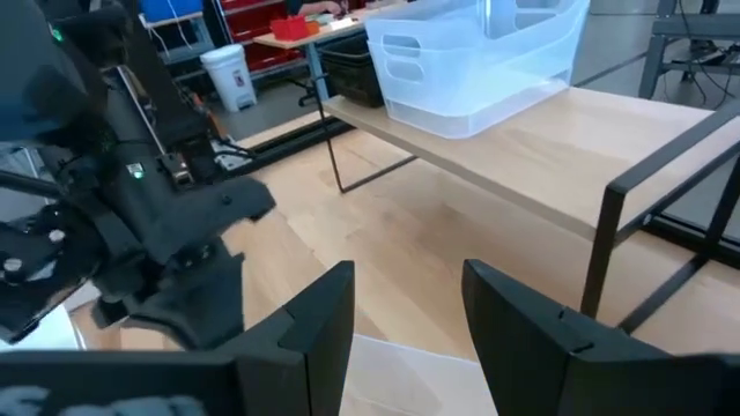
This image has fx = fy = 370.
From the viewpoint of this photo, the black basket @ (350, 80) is 44.3 centimeters away.
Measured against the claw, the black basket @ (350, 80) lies left.
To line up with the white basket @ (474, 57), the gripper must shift right.
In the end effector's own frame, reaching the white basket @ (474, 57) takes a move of 7.1 centimeters right, 6.6 centimeters up and 22.7 centimeters forward.
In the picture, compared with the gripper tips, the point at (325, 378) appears lower.
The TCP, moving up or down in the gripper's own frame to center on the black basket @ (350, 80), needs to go 4.4 centimeters up.
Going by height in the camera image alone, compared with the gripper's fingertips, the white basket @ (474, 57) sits higher.
